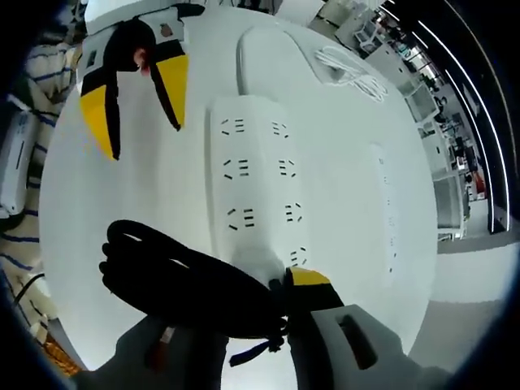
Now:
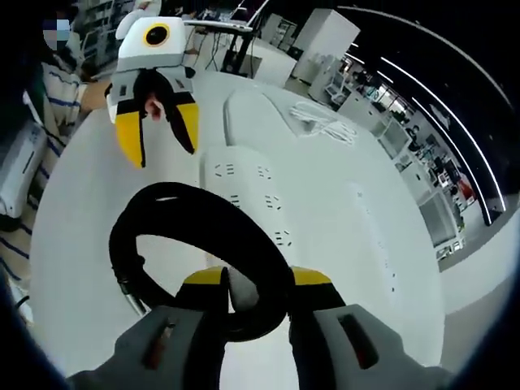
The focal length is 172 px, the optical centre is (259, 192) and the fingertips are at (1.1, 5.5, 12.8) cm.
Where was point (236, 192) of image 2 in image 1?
[246, 155]
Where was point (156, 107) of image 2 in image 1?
[145, 59]
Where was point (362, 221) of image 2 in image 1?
[378, 192]
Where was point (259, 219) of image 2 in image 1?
[269, 191]
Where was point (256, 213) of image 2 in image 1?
[266, 183]
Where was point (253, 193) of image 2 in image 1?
[266, 158]
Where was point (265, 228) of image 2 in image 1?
[274, 202]
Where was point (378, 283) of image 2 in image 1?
[379, 262]
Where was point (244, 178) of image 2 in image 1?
[256, 137]
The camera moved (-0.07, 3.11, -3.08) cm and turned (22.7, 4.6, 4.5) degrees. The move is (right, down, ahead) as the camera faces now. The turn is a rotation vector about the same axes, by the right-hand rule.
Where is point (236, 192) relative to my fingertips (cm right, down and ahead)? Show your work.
Match in image 1: (246, 155)
Lens distortion: small
With the camera's turn undone = (246, 155) rotated by (-22.7, -4.6, -4.5) degrees = (232, 226)
Shift in y = 226 - 192 = 34 px
Pixels from centre = 226 - 192 = 34 px
Depth = (focal length × move down - pixels from centre × move ahead) / shift = (172 × 3.11 - 34 × (-3.08)) / 34 = (534.92 - (-104.72)) / 34 = 639.64 / 34 = 18.8 cm
Right of the camera = (x - centre x) × depth / focal length = (236 - 259) × 18.8 / 172 = -2.5 cm
Down from the camera = (y - centre y) × depth / focal length = (192 - 192) × 18.8 / 172 = 0.0 cm
From the fingertips = (right, down, depth) - fingertips = (-2.5, 0.0, 18.8) - (1.1, 5.5, 12.8) = (-3.6, -5.5, 6.0) cm
Between the fingers? no
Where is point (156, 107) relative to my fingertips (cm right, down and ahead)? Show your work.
Match in image 1: (145, 59)
Lens distortion: too large to triangulate
Depth ≈ 16.6 cm
Right of the camera ≈ -12.7 cm
Down from the camera ≈ -10.5 cm
From the fingertips = (right, down, depth) - fingertips = (-12.7, -10.5, 16.6) - (1.1, 5.5, 12.8) = (-13.8, -16.0, 3.8) cm
Between the fingers? no
